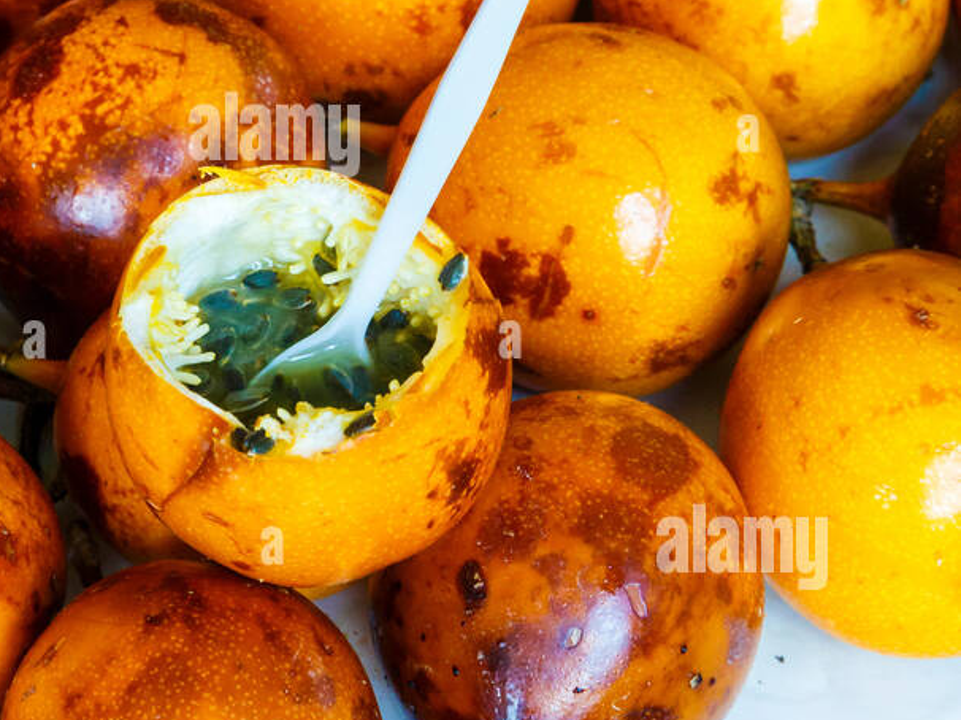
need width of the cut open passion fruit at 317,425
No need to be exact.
69 millimeters
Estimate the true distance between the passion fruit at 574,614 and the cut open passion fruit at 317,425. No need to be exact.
69 millimeters
